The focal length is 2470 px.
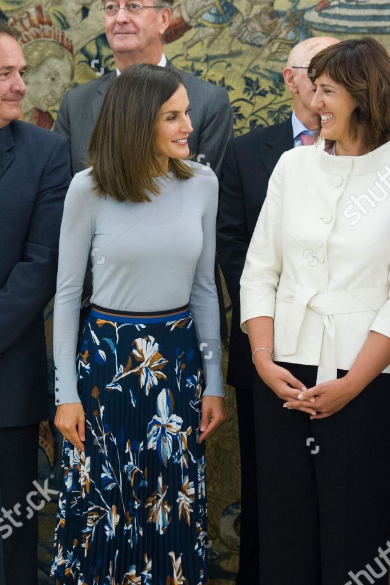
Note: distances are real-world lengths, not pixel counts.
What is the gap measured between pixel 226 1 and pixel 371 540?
3643 millimetres

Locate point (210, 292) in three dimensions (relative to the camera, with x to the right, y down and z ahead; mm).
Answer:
(48, 0, 7506)

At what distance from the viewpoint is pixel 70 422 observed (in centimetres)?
713

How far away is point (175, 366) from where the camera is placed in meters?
7.20

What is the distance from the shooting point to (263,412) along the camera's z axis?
272 inches

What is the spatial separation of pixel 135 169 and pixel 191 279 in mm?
448

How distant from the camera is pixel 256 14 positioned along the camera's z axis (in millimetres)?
9793

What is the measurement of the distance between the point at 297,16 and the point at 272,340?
3048mm

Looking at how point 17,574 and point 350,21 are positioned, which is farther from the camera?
point 350,21

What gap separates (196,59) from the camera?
995 centimetres

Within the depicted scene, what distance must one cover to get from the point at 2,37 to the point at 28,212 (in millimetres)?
551

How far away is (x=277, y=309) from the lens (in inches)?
272

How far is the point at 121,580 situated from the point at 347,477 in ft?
2.71

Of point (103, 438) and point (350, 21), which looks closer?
point (103, 438)

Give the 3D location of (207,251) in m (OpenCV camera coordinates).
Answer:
(0.04, -0.12, 7.45)

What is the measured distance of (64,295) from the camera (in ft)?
23.8

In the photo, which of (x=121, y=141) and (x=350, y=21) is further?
(x=350, y=21)

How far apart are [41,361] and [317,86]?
1.52m

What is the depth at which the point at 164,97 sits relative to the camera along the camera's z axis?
708 cm

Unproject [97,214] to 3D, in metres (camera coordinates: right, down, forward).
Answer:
(-0.28, -0.23, 7.19)

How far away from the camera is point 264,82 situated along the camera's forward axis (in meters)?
9.82
